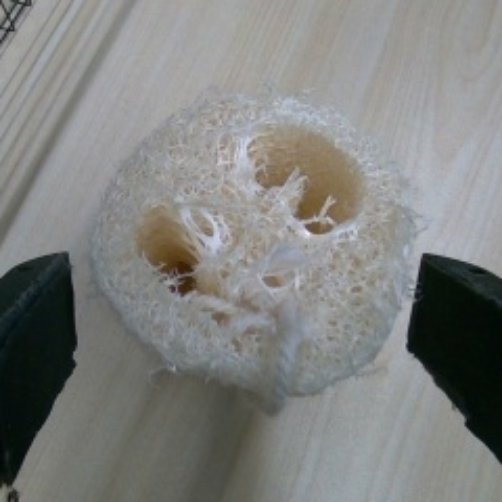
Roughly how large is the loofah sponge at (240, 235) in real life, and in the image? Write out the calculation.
Physical size ≈ 5.8 cm
Edge pixels: (114, 184), (401, 300)
Size in pixels = √((401 − 114)² + (300 − 184)²) = 310 px
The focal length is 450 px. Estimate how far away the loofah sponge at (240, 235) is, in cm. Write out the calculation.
Depth = focal length × physical size / size in pixels = 450 × 5.8 / 310 = 8.4 cm
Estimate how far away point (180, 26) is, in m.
0.18
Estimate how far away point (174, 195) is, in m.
0.09
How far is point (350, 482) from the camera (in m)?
0.15
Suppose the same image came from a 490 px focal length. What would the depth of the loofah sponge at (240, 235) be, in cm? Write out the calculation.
Depth = focal length × physical size / size in pixels = 490 × 5.8 / 310 = 9.2 cm
